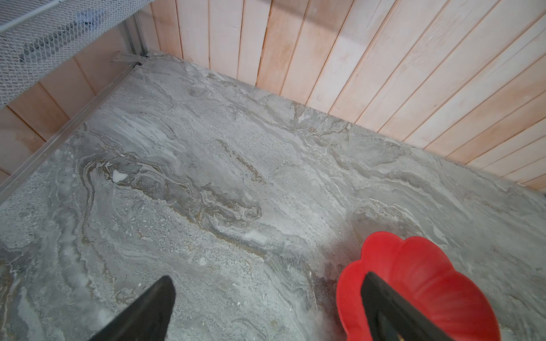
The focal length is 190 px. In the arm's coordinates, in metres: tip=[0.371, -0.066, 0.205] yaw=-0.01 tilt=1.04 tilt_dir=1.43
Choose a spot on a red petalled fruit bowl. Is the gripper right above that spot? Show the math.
Red petalled fruit bowl: at (410, 263)
Where the gripper would land: (233, 298)
Offset right in the image ≈ 0.281 m
Offset up in the image ≈ 0.042 m
Image right, in the arm's axes = (cos(yaw), sin(yaw)) = (cos(-0.01), sin(-0.01)) = (1.000, -0.010)
Image up, in the arm's axes = (-sin(yaw), cos(yaw)) = (0.010, 1.000)
Move = offset right × image right + offset up × image up = 0.281 × (1.000, -0.010) + 0.042 × (0.010, 1.000) = (0.281, 0.039) m
New position = tip + move = (0.371, -0.066) + (0.281, 0.039) = (0.652, -0.027) m
Distance to move = √(0.281² + 0.039²) = 0.284 m
Lined up (within 0.02 m)? 0.284 ≥ 0.02, so no
